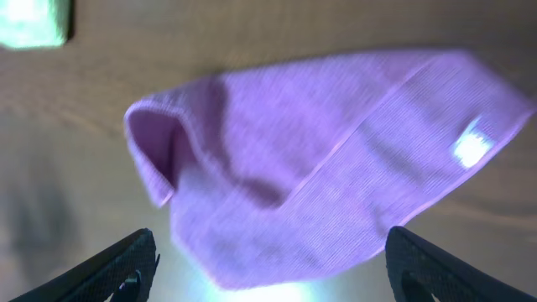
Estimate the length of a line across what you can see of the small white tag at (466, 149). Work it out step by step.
True size ≈ 2.6 cm
Endpoints: (458, 159), (483, 133)
Apparent size = sqrt((483 - 458)^2 + (159 - 133)^2) = 36 px
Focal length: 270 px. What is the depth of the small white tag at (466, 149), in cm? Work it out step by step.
Distance = focal length * true size / apparent size = 270 * 2.6 / 36 = 19.5 cm
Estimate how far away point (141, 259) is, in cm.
8.6
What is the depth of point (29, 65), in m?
0.402
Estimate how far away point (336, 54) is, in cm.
24.4
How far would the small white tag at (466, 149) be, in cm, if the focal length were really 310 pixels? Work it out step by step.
Distance = focal length * true size / apparent size = 310 * 2.6 / 36 = 22.4 cm
